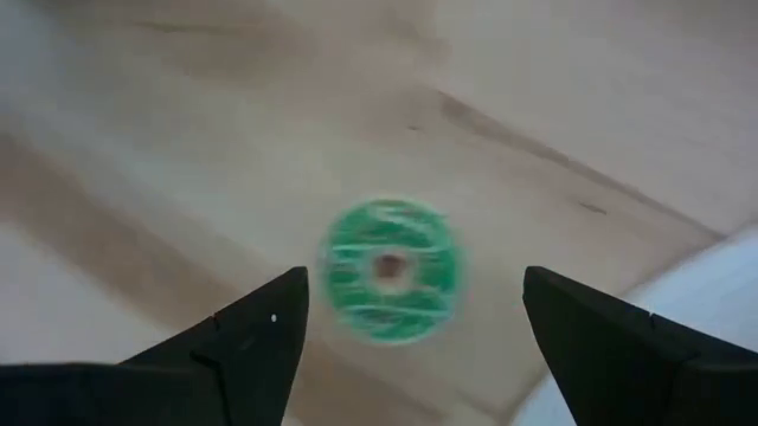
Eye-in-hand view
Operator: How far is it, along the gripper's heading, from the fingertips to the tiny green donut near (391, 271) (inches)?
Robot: 0.9in
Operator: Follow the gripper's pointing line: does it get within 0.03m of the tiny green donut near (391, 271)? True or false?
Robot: true
